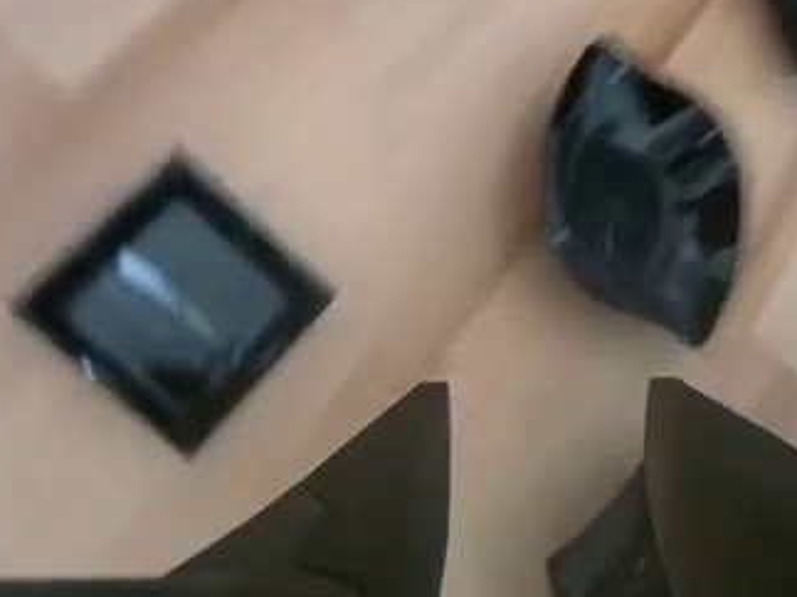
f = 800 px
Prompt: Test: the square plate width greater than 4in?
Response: No.

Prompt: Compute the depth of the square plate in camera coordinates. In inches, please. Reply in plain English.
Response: It's about 9.1in away.

